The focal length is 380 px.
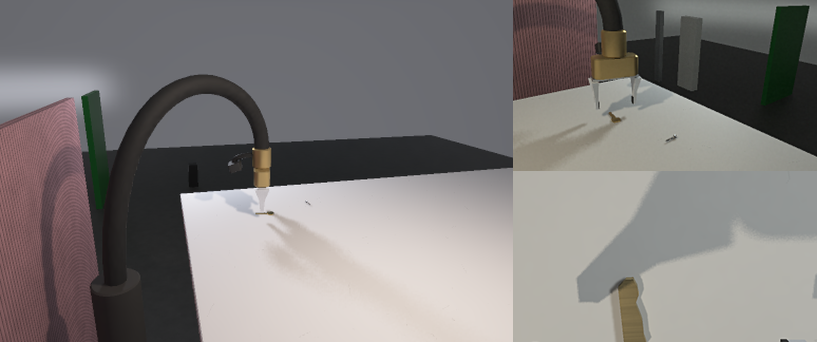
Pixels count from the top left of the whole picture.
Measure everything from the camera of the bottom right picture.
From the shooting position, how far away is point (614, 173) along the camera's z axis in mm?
125

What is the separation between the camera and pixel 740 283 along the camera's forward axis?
0.458 ft

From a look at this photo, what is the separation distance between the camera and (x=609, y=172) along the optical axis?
125 mm

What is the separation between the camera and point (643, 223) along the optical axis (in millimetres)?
131

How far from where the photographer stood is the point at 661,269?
0.450ft

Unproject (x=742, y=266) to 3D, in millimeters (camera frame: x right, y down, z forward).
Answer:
(28, 4, 137)

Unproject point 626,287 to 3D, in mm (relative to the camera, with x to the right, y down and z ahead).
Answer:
(-14, 11, 136)

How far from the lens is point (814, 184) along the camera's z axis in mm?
128

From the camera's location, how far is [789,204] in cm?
13.0

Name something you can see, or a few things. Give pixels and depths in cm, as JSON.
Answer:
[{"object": "key", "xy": [634, 337], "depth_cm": 14.3}]

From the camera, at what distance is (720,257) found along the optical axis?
0.446ft
